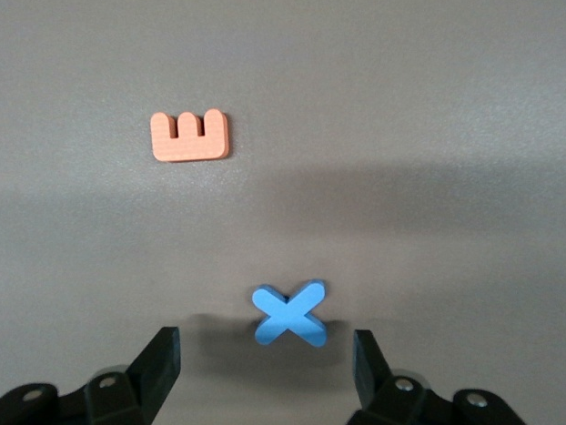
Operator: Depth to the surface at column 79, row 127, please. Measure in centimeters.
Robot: 16 centimeters
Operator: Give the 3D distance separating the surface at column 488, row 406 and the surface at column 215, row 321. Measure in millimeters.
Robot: 113 millimeters
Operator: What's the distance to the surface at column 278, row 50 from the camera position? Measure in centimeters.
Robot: 15 centimeters
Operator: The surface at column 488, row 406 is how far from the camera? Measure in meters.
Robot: 0.10 meters
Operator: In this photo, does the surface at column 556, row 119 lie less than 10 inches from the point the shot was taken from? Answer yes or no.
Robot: yes
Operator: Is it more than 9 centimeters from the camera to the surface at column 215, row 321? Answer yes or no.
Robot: yes
